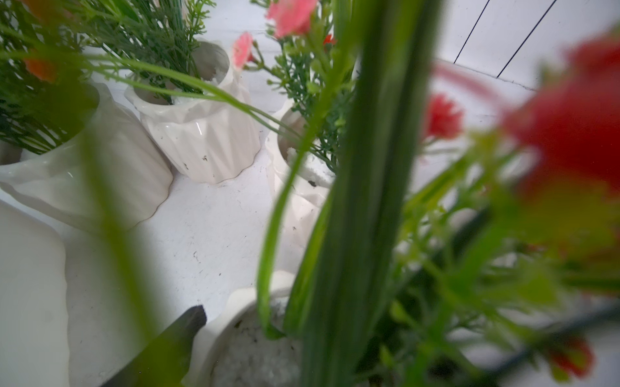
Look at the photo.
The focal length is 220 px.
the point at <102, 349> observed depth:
0.14 m
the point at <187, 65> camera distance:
0.15 m
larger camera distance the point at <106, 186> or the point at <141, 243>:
the point at <141, 243>
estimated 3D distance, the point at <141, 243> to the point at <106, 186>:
0.05 m
